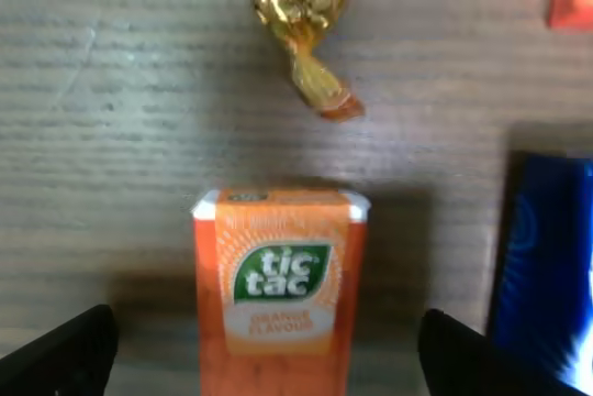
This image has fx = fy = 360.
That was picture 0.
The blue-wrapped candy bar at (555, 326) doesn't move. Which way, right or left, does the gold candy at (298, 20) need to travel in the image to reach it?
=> right
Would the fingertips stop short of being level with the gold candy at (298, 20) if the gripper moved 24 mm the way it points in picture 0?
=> no
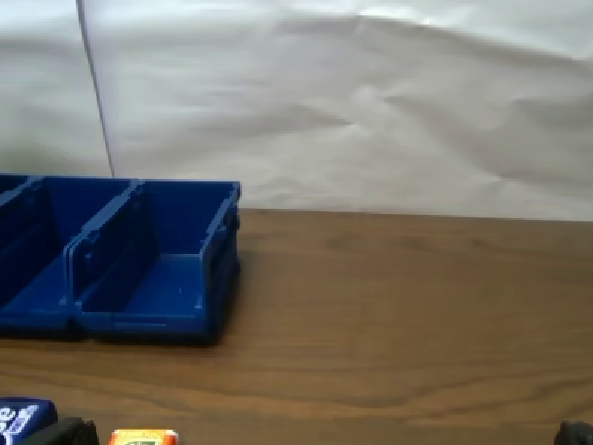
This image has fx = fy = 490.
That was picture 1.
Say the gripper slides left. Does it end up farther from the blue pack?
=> no
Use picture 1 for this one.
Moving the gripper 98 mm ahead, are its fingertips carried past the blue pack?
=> no
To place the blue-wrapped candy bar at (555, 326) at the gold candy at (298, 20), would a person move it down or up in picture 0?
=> up
